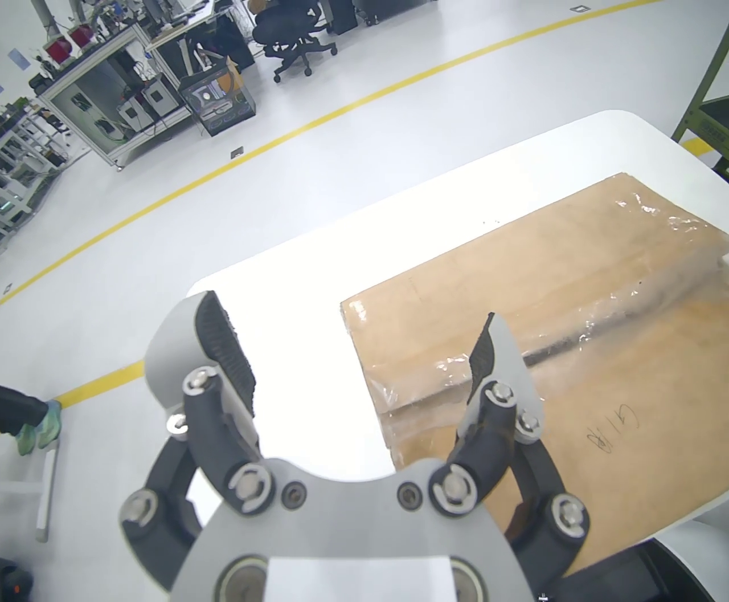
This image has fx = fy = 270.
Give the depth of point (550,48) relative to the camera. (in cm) Approximately 163.7 cm.
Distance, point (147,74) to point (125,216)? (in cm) About 162.3 cm apart.
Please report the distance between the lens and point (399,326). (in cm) Roughly 24.3 cm.
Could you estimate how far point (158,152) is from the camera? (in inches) Estimated at 101.4 in.
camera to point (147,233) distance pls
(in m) That's 1.949 m.
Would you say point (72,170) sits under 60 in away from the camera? nope
